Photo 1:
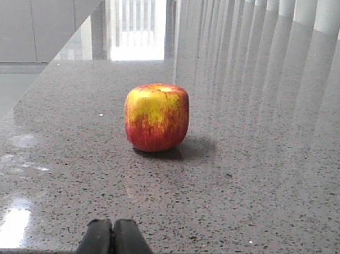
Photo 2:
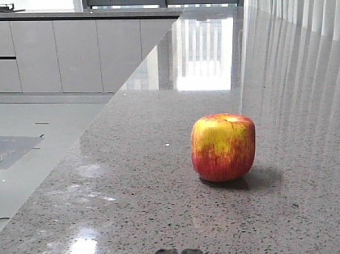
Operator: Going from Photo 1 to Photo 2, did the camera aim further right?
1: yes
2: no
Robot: 2
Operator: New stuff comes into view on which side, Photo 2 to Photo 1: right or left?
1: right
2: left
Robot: 1
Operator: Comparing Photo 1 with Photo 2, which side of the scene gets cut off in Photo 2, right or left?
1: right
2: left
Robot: 1
